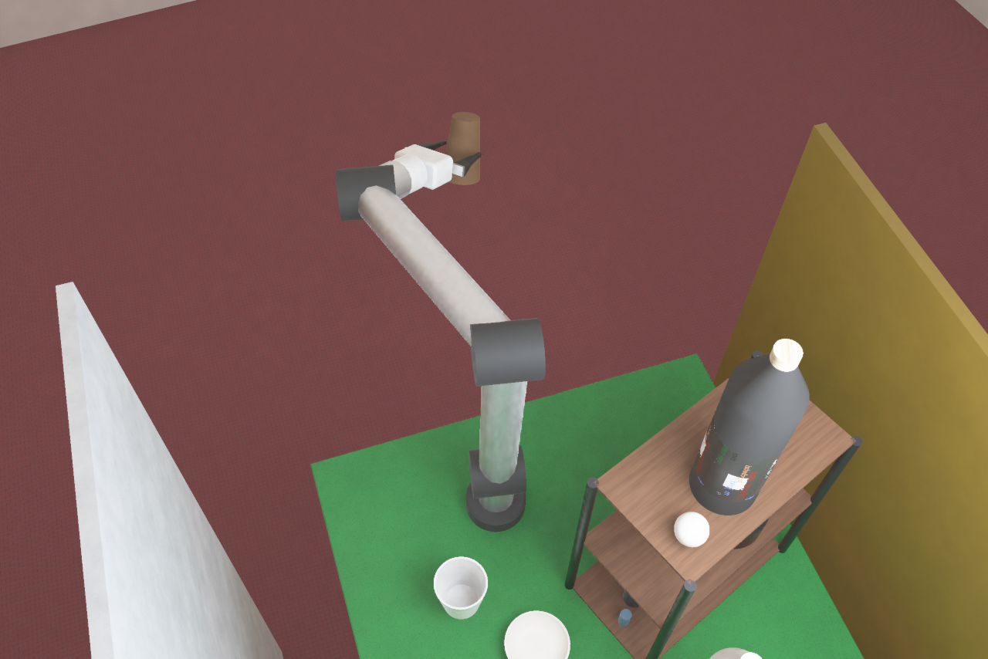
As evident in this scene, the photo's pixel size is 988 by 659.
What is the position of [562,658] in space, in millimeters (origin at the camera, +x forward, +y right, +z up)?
(1457, 104, -503)

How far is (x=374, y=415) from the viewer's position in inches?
109.12

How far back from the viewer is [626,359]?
2.897m

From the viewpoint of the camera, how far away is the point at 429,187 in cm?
148.2

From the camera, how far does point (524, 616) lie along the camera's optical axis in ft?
4.875

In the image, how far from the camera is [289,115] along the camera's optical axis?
3.483 m

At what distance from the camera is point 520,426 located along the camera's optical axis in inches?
52.62

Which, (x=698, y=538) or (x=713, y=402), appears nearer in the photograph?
(x=698, y=538)

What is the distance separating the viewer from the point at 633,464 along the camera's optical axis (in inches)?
49.07

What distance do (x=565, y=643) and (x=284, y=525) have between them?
50.98 inches

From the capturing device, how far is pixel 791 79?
11.942ft

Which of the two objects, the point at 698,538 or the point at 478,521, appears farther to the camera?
the point at 478,521

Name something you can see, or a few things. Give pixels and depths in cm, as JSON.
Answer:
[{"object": "ball", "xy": [691, 529], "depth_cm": 115.2}, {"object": "cup", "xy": [461, 586], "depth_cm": 153.0}]

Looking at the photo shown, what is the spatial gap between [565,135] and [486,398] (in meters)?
2.359

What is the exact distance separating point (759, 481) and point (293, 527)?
1.707 meters

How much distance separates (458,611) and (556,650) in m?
0.167

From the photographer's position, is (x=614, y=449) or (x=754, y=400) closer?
(x=754, y=400)

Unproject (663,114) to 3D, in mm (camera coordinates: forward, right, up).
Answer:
(3518, 625, 793)
